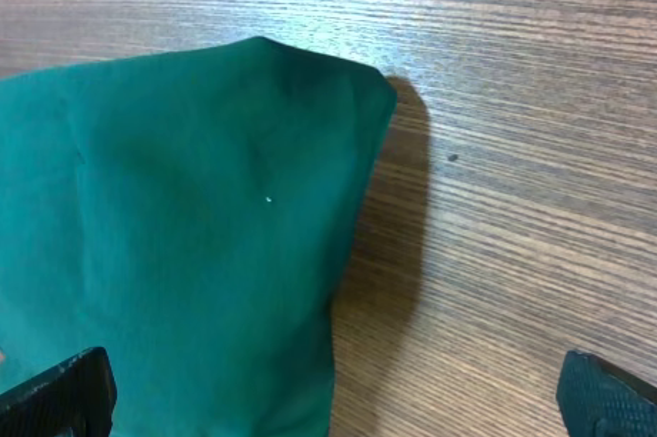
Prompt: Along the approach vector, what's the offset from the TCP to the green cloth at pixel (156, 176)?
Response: Approximately 0.082 metres

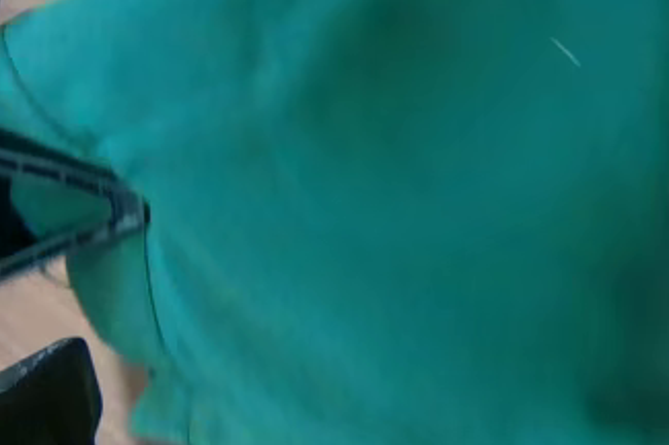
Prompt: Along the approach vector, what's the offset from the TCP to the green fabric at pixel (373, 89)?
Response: Approximately 0.130 metres

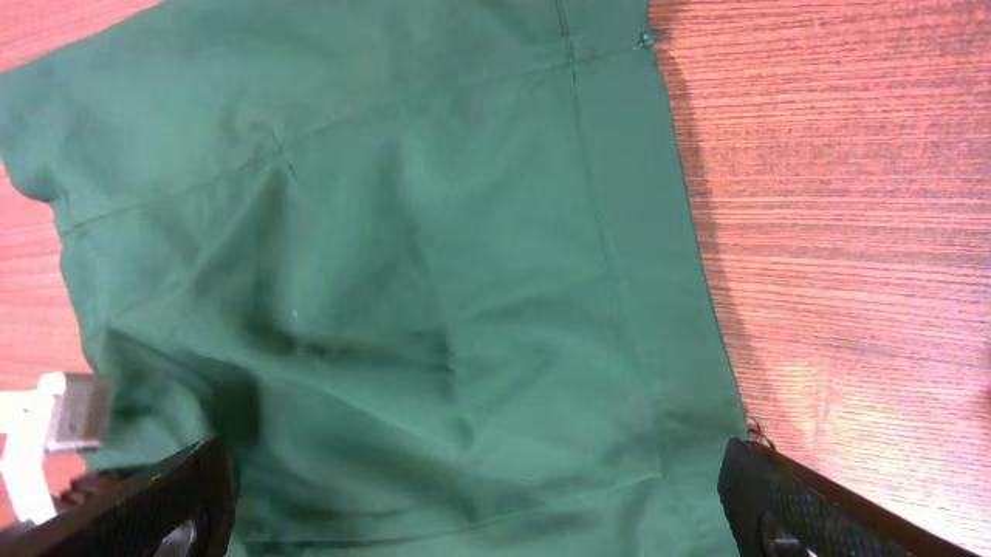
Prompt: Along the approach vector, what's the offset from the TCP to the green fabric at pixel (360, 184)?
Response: Approximately 0.219 metres

